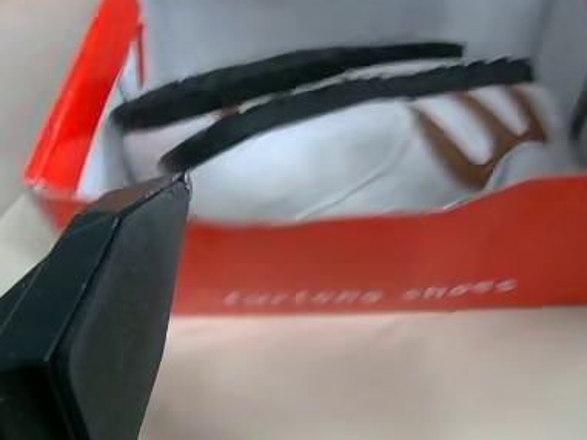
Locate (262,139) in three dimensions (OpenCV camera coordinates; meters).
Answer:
(-0.010, -0.025, 0.189)

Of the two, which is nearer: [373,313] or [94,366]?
[94,366]

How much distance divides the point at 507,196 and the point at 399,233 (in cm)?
3.4

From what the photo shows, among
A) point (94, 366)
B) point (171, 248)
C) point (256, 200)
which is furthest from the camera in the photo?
point (256, 200)

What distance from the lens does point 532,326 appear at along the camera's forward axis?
21.9 centimetres

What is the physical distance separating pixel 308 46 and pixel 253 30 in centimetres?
2.8

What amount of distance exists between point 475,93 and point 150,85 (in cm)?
13.8

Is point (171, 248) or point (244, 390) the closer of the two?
point (171, 248)

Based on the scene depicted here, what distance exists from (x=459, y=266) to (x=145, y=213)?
0.458ft

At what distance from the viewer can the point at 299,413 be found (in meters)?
0.212

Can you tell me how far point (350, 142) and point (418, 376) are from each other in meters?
0.087

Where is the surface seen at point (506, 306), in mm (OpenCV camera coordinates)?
(79, 32, 222)

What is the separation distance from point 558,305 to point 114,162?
17.1 centimetres

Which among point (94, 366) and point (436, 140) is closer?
point (94, 366)

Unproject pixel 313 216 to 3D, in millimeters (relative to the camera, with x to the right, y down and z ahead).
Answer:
(6, -1, 186)

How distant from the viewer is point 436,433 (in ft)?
0.660

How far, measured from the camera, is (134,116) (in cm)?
22.5

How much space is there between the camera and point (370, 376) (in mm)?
216

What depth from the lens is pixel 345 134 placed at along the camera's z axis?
0.188 metres

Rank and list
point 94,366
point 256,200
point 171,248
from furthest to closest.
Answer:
point 256,200
point 171,248
point 94,366

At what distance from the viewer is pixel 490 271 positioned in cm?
20.4

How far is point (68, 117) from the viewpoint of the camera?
0.198m

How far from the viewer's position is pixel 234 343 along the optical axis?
0.754 feet
